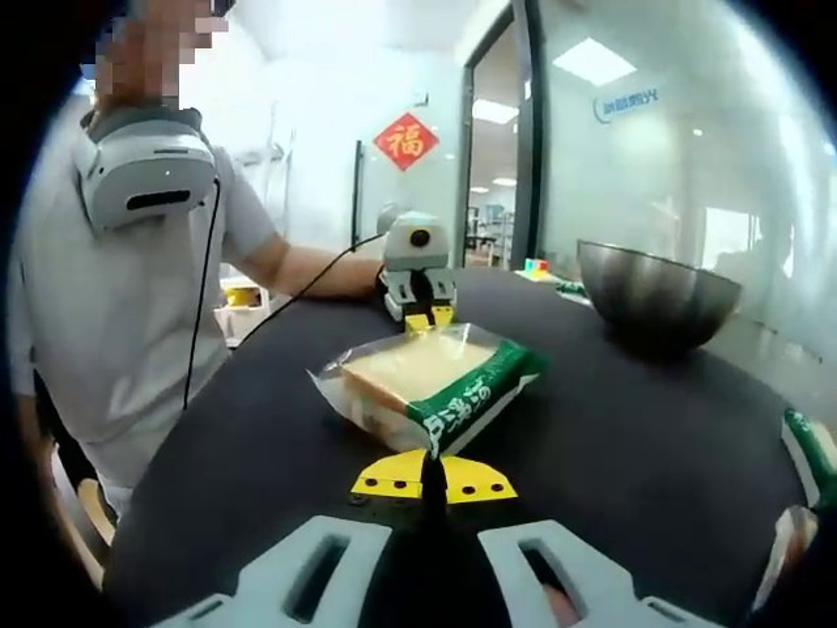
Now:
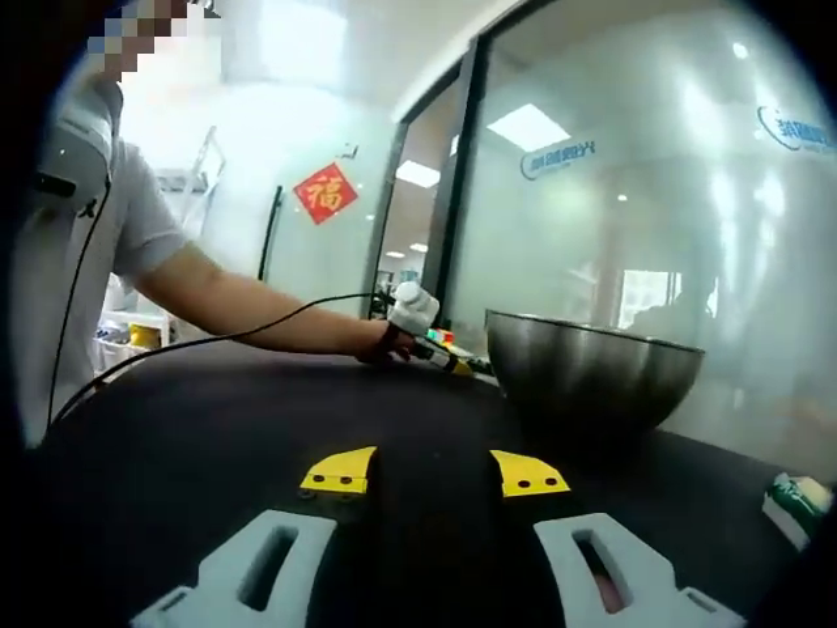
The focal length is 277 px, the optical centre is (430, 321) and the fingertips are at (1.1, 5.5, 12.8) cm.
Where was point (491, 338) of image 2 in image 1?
[582, 264]
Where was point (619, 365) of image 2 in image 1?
[674, 288]
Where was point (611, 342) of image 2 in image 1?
[668, 268]
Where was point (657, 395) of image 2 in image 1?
[703, 316]
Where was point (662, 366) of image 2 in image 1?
[706, 292]
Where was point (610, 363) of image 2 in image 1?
[667, 286]
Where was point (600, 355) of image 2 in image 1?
[660, 279]
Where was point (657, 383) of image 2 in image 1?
[703, 306]
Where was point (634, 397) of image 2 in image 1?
[687, 315]
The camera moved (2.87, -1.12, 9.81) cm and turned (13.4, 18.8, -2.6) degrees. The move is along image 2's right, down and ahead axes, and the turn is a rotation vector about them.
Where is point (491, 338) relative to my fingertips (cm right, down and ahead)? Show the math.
Match in image 1: (582, 264)
Lens distortion: too large to triangulate
Estimated depth ~ 28.2 cm
Right of the camera = (x - centre x) * depth / focal length = (491 - 430) * 28.2 / 277 = 6.2 cm
Down from the camera = (y - centre y) * depth / focal length = (338 - 321) * 28.2 / 277 = 1.7 cm
From the fingertips = (right, down, depth) - fingertips = (6.2, 1.7, 28.2) - (1.1, 5.5, 12.8) = (5.1, -3.8, 15.4) cm
Between the fingers? no
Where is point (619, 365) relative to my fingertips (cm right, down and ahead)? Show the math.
Match in image 1: (674, 288)
Lens distortion: too large to triangulate
Estimated depth ~ 17.2 cm
Right of the camera ~ 14.2 cm
Down from the camera ~ 3.4 cm
From the fingertips = (right, down, depth) - fingertips = (14.2, 3.4, 17.2) - (1.1, 5.5, 12.8) = (13.1, -2.1, 4.4) cm
Between the fingers? no
